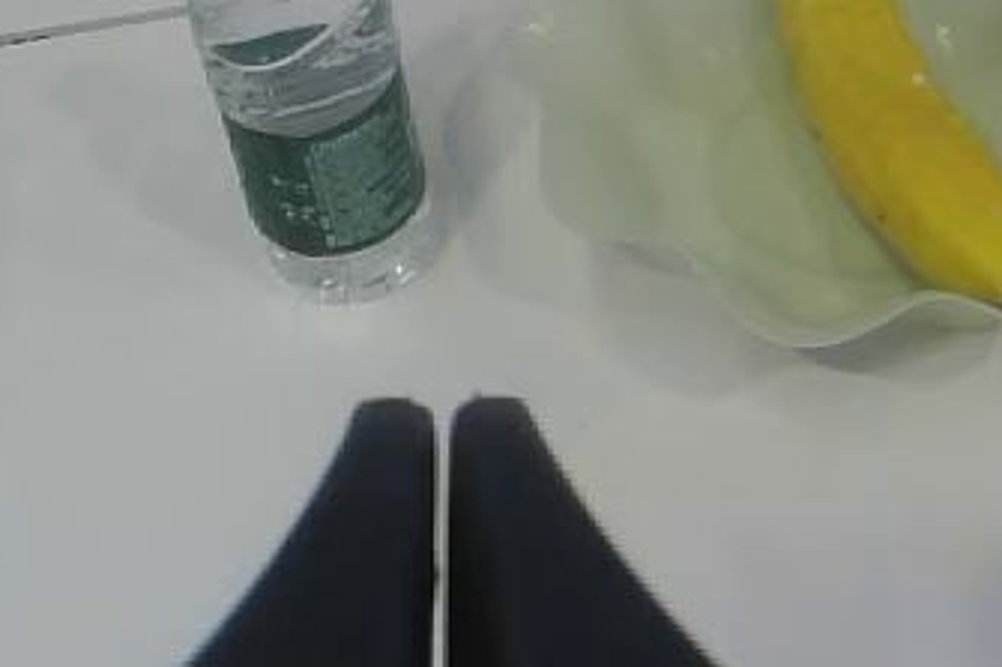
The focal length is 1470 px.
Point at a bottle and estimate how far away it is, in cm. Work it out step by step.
Pixel: (294, 25)
Opposite edges: (206, 63), (391, 4)
Size in the image = √((391 - 206)² + (63 - 4)²) = 194 px
Physical size ≈ 5.5 cm
Depth = focal length · physical size / size in the image = 1470 · 5.5 / 194 = 41.7 cm
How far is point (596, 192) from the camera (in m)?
0.442
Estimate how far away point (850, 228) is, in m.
0.464
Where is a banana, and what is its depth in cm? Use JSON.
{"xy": [910, 160], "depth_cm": 43.3}
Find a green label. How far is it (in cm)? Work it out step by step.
Pixel: (327, 195)
Opposite edges: (245, 198), (418, 150)
Size in the image = √((418 - 245)² + (198 - 150)²) = 180 px
Physical size ≈ 5.5 cm
Depth = focal length · physical size / size in the image = 1470 · 5.5 / 180 = 44.9 cm
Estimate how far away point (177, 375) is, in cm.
46.7
